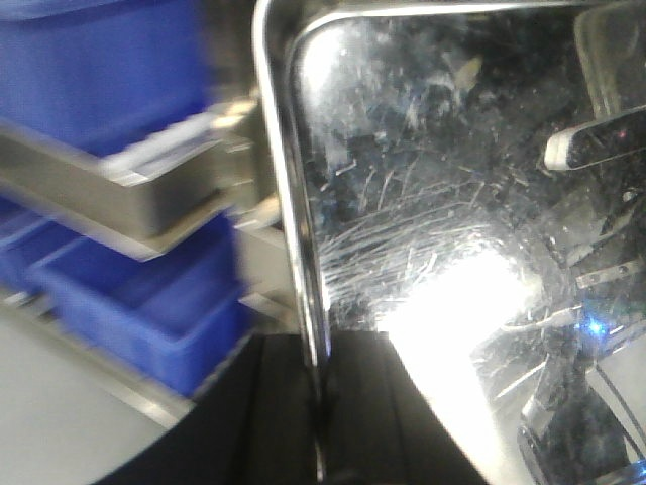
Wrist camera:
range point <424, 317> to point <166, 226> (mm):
471
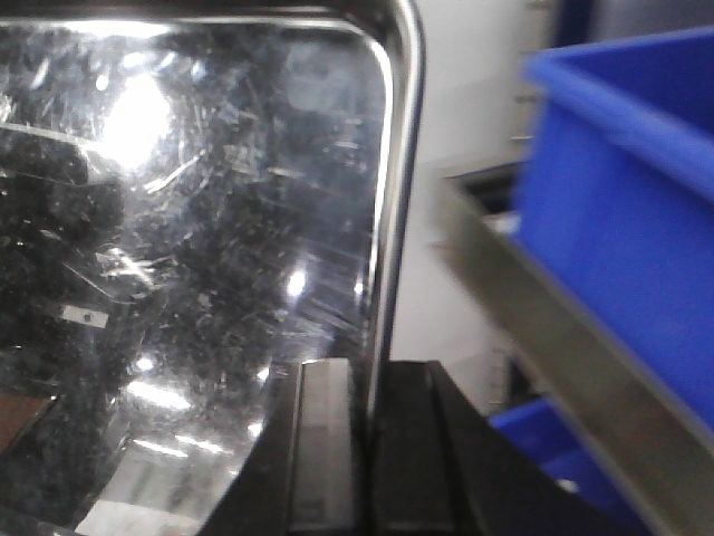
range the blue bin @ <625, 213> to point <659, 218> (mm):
27
